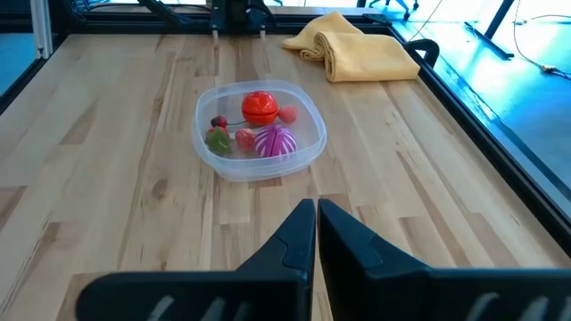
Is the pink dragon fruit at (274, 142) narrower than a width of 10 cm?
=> Yes
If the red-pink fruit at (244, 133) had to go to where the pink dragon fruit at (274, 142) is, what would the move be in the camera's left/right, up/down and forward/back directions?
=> Right 4.2 cm, then down 1.4 cm, then back 2.2 cm
